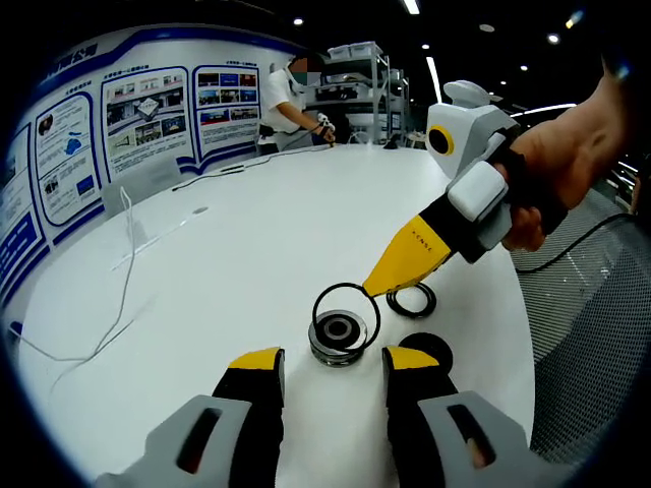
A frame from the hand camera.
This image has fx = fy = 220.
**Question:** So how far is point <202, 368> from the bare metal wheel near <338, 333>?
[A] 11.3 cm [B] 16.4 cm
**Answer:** A

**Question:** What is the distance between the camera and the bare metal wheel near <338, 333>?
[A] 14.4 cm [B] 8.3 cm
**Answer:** A

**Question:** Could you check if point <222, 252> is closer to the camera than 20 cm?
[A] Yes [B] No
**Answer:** B

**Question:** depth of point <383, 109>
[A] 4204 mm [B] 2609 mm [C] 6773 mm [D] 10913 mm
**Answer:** B

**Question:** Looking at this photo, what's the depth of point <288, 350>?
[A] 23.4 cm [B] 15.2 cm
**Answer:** B

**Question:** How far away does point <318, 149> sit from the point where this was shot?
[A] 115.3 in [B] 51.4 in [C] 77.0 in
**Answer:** B

